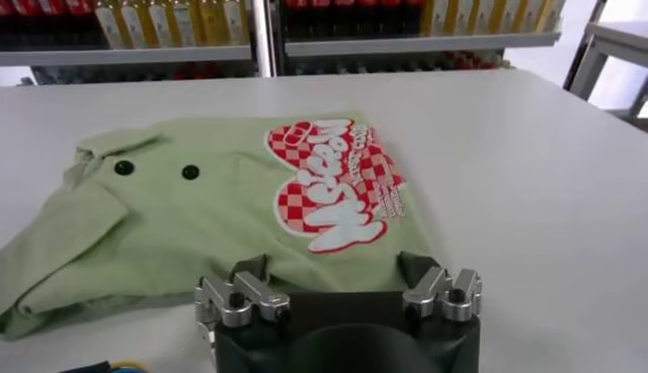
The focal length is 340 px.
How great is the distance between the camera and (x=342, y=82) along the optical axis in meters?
0.540

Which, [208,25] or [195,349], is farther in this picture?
[208,25]

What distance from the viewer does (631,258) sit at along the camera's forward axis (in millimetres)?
248

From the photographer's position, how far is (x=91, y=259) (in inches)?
8.20

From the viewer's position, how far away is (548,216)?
0.939ft

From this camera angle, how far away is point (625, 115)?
2056 mm

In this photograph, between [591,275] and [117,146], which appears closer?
[591,275]

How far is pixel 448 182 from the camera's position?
325mm

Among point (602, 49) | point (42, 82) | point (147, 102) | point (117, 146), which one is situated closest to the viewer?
point (117, 146)

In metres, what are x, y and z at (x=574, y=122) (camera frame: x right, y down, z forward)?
(0.316, -0.088, 0.426)

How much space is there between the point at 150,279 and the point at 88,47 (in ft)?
3.629

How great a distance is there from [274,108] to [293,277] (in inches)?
11.45

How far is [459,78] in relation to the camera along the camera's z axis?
556mm

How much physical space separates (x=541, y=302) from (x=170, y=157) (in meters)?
0.298

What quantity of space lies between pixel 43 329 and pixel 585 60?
4.242 ft

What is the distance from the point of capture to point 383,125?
0.423 meters

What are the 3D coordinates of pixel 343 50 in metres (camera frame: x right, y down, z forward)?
(0.049, -0.437, 1.043)

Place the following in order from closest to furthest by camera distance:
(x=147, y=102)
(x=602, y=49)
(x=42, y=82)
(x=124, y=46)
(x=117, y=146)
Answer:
1. (x=117, y=146)
2. (x=147, y=102)
3. (x=602, y=49)
4. (x=124, y=46)
5. (x=42, y=82)

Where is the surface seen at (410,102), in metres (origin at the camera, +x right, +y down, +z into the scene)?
(0.117, -0.125, 0.477)

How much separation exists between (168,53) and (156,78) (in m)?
0.273

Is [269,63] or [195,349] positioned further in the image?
[269,63]

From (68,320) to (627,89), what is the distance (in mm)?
2689

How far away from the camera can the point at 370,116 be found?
0.444 meters
